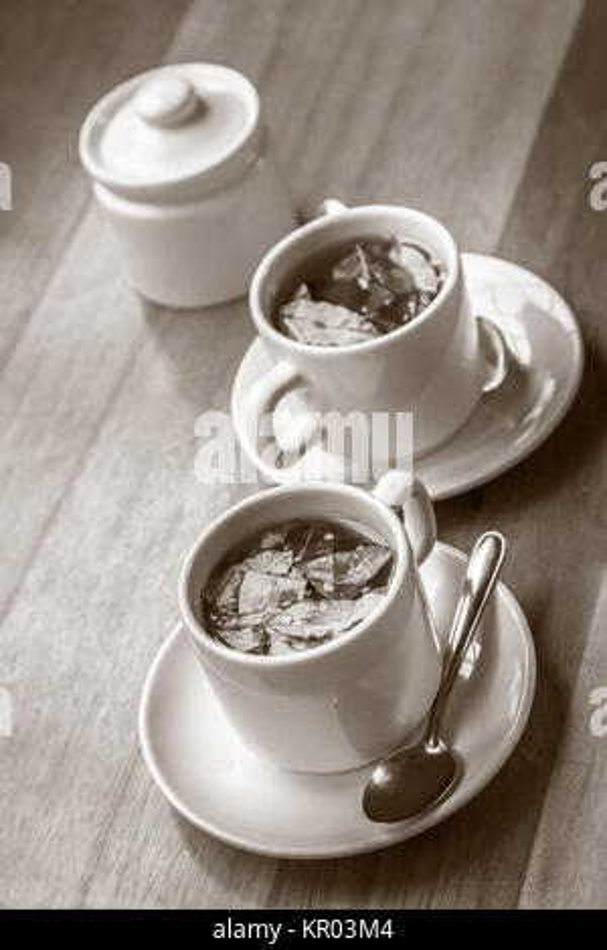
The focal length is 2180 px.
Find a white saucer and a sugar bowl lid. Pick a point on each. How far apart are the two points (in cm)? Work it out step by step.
White saucer: at (330, 799), depth ≈ 74.9 cm
Sugar bowl lid: at (172, 132), depth ≈ 94.6 cm
Offset in the image plane ≈ 26.8 cm
Depth offset = 94.6 - 74.9 = 19.7 cm
Straight-line distance = √(offset in the image plane² + depth offset²) = √(26.8² + 19.7²) = 33.3 cm
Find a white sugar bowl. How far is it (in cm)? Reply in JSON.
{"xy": [187, 182], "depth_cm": 93.0}
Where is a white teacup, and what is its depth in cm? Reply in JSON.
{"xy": [338, 672], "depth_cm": 71.6}
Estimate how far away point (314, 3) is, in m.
1.13
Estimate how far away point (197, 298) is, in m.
0.98
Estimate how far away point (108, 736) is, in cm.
81.4
